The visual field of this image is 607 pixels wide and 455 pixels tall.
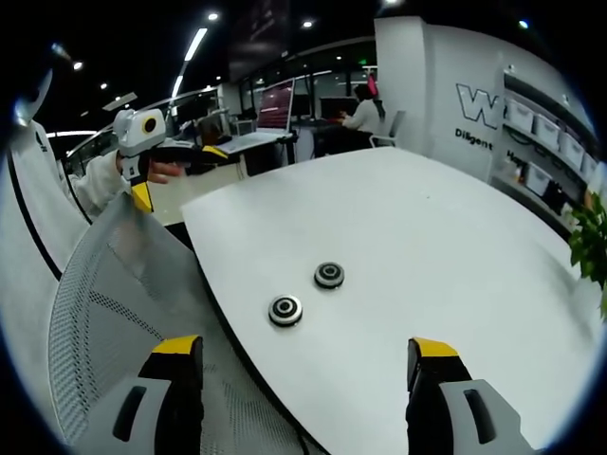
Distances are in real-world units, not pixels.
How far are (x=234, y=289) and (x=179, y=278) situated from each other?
0.102m

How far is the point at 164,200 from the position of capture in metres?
2.402

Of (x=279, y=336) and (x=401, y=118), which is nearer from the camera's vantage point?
(x=279, y=336)

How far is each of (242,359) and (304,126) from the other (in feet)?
7.271

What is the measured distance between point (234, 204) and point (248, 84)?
532.7 centimetres

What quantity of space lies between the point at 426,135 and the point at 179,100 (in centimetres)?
539.3

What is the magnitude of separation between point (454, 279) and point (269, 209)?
0.417m

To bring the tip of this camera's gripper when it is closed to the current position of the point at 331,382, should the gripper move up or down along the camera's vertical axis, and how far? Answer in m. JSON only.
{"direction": "down", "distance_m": 0.093}

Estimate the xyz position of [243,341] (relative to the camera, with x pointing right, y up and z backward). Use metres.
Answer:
(-0.078, -0.127, -0.218)

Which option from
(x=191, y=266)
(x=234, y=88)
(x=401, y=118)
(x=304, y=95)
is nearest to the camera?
(x=191, y=266)

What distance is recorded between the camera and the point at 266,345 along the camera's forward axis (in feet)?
0.705

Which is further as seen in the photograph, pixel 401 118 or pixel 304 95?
pixel 304 95

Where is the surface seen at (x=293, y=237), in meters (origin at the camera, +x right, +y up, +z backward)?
(-0.024, 0.005, -0.378)

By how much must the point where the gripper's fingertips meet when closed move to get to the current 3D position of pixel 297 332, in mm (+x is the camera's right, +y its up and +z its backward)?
(-15, -53, -104)

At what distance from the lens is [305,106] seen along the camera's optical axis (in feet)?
7.733

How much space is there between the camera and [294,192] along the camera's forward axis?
1.755 ft

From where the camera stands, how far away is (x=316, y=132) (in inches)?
77.11

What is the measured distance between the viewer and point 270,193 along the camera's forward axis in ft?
1.760

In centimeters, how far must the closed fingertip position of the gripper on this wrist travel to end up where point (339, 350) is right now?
11.2

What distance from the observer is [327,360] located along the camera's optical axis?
198 millimetres

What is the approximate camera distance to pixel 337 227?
40.2cm

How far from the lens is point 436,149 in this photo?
0.961m

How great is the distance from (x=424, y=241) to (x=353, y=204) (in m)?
0.193

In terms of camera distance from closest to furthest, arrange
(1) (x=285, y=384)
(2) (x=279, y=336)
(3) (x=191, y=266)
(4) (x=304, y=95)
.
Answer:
(1) (x=285, y=384) < (2) (x=279, y=336) < (3) (x=191, y=266) < (4) (x=304, y=95)

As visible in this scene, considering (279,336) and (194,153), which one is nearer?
(279,336)

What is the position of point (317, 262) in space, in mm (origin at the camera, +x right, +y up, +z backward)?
(18, -36, -325)

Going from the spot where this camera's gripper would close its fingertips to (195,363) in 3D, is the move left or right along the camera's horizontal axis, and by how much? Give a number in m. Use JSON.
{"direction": "left", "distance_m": 0.060}
